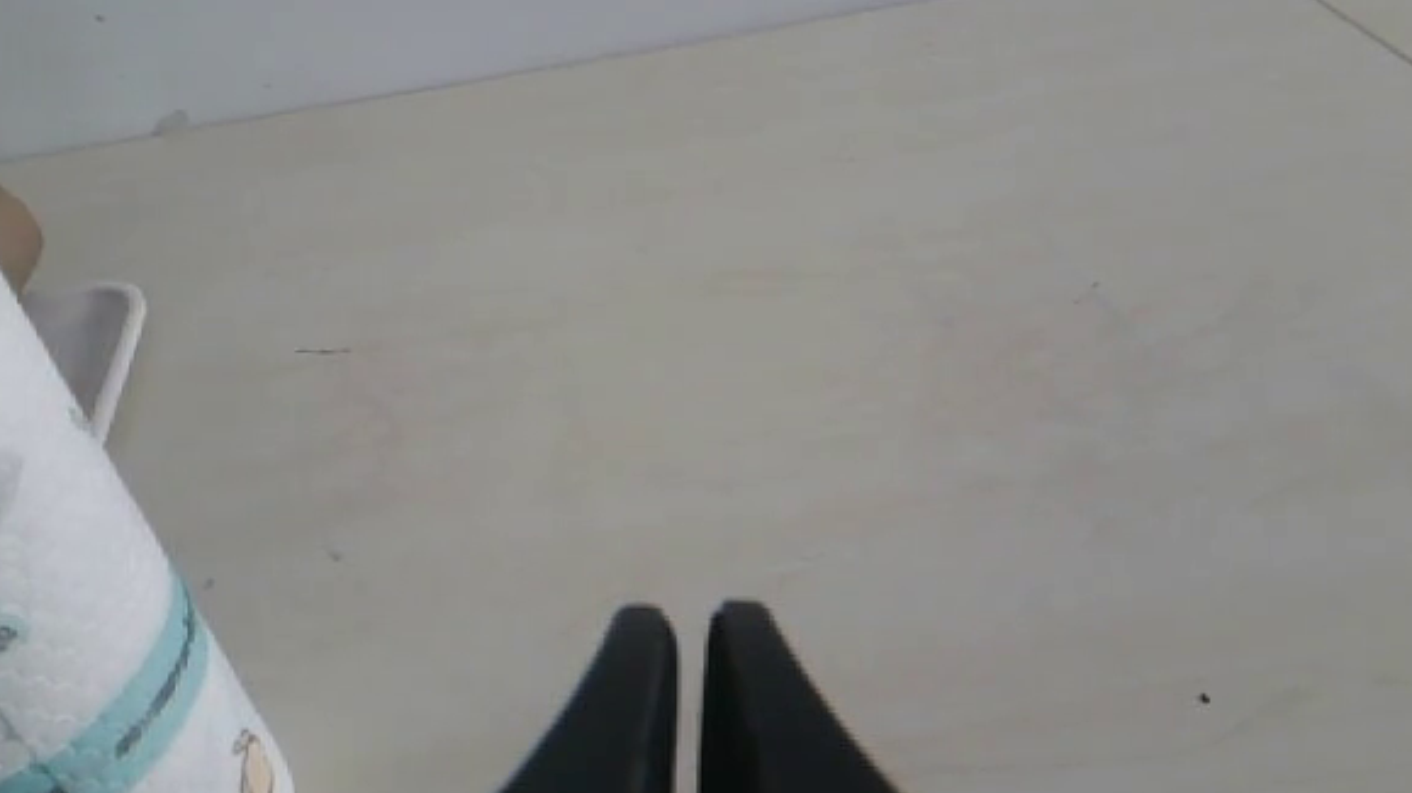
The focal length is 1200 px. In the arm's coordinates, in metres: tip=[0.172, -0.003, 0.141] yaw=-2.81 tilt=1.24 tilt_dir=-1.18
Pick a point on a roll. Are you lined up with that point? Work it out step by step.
Roll: at (47, 667)
Going straight down, the gripper lands: below the image
Gap right in the image ≈ -0.132 m
Gap up in the image ≈ 0.066 m
Image right, in the arm's axes = (cos(yaw), sin(yaw)) = (cos(-2.81), sin(-2.81)) = (-0.946, -0.326)
Image up, in the arm's axes = (-sin(yaw), cos(yaw)) = (0.326, -0.946)
Move = gap right * image right + gap up * image up = -0.132 * (-0.946, -0.326) + 0.066 * (0.326, -0.946) = (0.146, -0.019) m
Goal = tip + move = (0.172, -0.003) + (0.146, -0.019) = (0.318, -0.022) m
Length of the move = sqrt(0.146^2 + (-0.019)^2) = 0.147 m
Lined up (within 0.02 m)? 0.147 >= 0.02, so no
